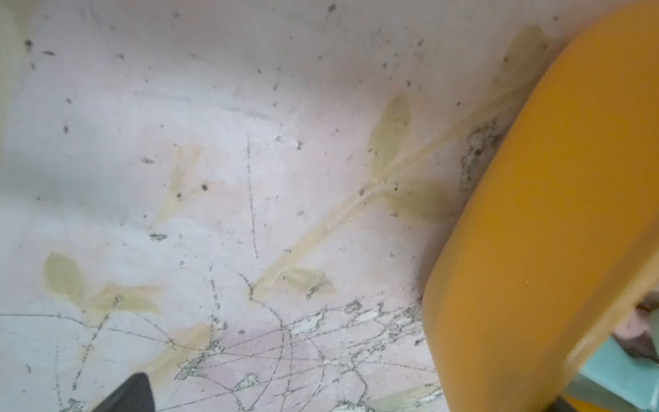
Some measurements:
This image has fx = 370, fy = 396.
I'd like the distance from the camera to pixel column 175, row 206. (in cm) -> That's 11.8 cm.
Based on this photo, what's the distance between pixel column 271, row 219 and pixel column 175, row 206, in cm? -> It's about 3.0 cm.
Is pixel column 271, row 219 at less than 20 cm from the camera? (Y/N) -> Y.
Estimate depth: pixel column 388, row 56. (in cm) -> Looks like 10.4 cm.
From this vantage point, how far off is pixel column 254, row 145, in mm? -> Depth: 111 mm.
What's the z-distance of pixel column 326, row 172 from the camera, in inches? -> Pixel column 326, row 172 sits about 4.7 in away.
